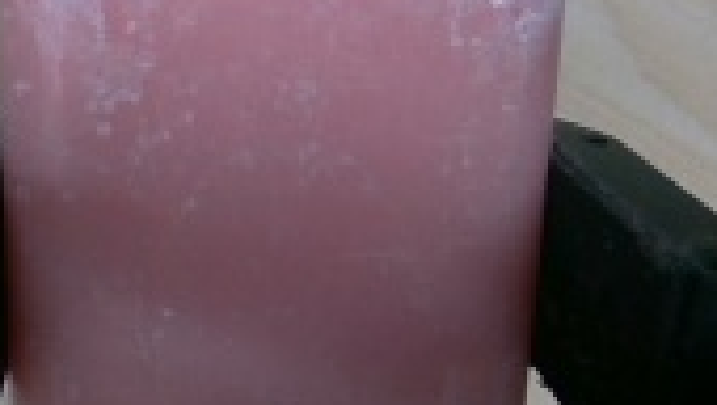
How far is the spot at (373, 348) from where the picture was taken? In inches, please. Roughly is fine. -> From the lens, the spot at (373, 348) is about 3 inches away.
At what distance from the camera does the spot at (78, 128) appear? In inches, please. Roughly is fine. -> The spot at (78, 128) appears at a camera distance of 3 inches.
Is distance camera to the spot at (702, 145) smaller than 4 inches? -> no
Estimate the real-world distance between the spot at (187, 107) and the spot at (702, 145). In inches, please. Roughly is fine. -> The actual distance between the spot at (187, 107) and the spot at (702, 145) is close to 7 inches.
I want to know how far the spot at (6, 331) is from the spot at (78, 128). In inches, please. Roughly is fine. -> The segment joining the spot at (6, 331) and the spot at (78, 128) has a length of 1 inch.
